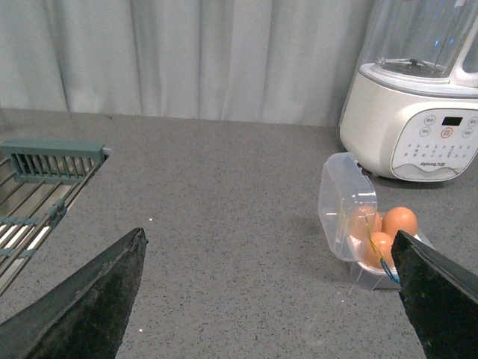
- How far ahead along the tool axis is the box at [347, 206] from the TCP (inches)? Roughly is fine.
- 7 in.
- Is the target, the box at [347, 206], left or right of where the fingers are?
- Right.
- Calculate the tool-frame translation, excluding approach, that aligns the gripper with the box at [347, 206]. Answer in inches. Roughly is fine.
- Right by 4 in and down by 4 in.
